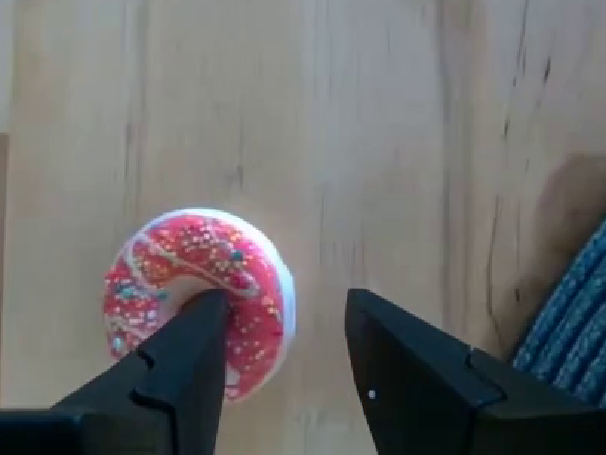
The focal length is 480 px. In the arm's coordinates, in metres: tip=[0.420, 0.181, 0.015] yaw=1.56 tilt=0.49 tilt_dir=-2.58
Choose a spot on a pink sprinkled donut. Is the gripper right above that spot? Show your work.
Pink sprinkled donut: at (258, 310)
Going straight down, the gripper lands at: (295, 306)
Offset right in the picture ≈ -0.007 m
Offset up in the picture ≈ -0.001 m
Picture right, in the arm's axes = (cos(yaw), sin(yaw)) = (cos(1.56), sin(1.56)) = (0.011, 1.000)
Picture up, in the arm's axes = (-sin(yaw), cos(yaw)) = (-1.000, 0.011)
Move = offset right * picture right + offset up * picture up = -0.007 * (0.011, 1.000) + (-0.001) * (-1.000, 0.011) = (0.001, -0.007) m
Goal = tip + move = (0.420, 0.181) + (0.001, -0.007) = (0.421, 0.174) m
Distance to move = sqrt(0.001^2 + (-0.007)^2) = 0.007 m
Lined up (within 0.02 m)? 0.007 < 0.02, so yes
